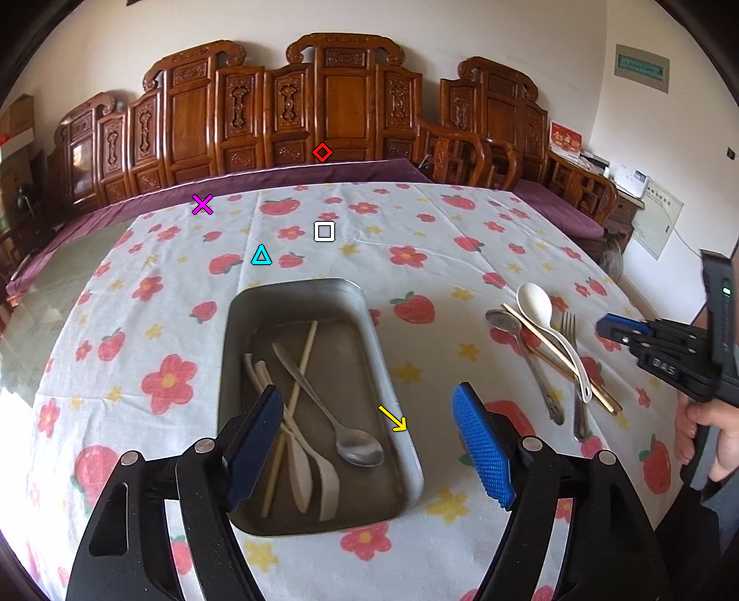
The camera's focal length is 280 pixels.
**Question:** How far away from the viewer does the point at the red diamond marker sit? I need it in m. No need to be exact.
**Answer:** I'd estimate 1.08 metres.

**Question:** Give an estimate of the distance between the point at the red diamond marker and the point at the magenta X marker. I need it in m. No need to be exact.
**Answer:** I get 0.74 metres.

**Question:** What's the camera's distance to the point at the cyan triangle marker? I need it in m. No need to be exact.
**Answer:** The camera is 0.38 metres from the point at the cyan triangle marker.

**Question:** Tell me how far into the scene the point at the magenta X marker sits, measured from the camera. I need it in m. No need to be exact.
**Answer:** The depth is 0.52 metres.

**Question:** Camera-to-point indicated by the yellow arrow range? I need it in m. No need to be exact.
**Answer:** Roughly 0.17 metres from the viewpoint.

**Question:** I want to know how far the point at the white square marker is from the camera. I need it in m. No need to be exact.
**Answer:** It's 0.43 metres away.

